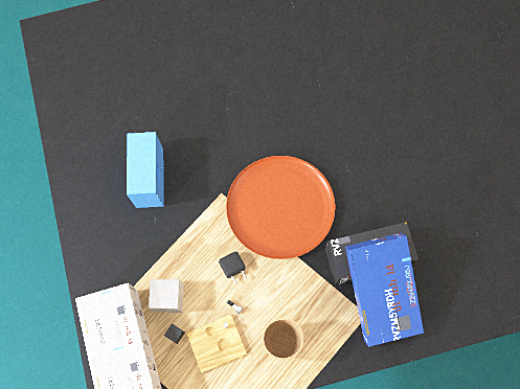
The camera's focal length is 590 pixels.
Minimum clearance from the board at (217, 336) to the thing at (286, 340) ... 3.7 centimetres
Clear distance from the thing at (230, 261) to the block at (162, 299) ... 7.0 centimetres
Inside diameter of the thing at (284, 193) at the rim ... 18.9 centimetres
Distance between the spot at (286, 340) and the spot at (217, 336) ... 11.5 centimetres
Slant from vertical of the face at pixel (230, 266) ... 88 degrees
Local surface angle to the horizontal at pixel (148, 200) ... 90 degrees
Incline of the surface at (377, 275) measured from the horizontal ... 28 degrees
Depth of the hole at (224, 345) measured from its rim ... 0.5 centimetres
